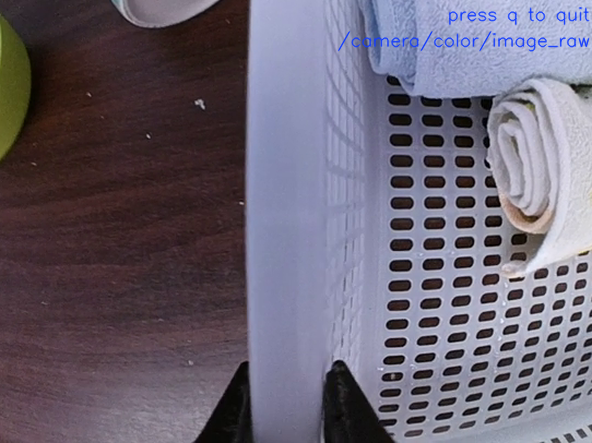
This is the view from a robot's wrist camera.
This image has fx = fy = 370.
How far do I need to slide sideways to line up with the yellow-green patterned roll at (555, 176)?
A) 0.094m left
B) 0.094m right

B) 0.094m right

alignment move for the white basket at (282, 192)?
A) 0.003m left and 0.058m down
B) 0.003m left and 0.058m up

B) 0.003m left and 0.058m up

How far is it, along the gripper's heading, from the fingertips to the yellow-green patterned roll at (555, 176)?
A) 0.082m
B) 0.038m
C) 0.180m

B) 0.038m

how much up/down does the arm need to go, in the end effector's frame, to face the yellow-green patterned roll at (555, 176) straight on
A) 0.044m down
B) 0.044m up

B) 0.044m up

